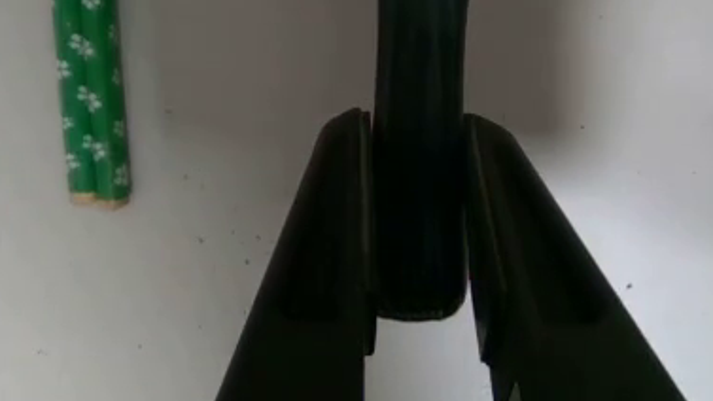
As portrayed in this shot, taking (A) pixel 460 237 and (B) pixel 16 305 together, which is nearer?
(A) pixel 460 237

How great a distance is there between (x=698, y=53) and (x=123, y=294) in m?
0.16

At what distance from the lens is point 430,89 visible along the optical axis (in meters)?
0.12

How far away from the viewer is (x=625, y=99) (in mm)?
143

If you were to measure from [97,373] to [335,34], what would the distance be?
0.12m

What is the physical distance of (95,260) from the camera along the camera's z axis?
0.17 metres

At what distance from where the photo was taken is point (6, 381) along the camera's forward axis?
18.3cm

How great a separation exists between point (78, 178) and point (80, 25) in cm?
3.6

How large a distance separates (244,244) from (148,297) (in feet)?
0.10

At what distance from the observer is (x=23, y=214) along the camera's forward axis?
0.536 ft

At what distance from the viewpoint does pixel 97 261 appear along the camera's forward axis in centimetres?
16.8

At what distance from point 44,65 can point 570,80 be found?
0.13m

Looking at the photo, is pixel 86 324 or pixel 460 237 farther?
pixel 86 324

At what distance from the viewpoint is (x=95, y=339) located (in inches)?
6.96

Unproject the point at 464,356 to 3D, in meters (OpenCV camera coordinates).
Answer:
(0.029, 0.042, 0.170)

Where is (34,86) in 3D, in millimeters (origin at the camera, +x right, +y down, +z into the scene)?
(-79, -28, 151)

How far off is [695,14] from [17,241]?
177 mm

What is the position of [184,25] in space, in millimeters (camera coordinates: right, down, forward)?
(-41, -41, 143)

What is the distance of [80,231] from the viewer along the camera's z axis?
165 mm

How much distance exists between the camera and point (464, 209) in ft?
0.40
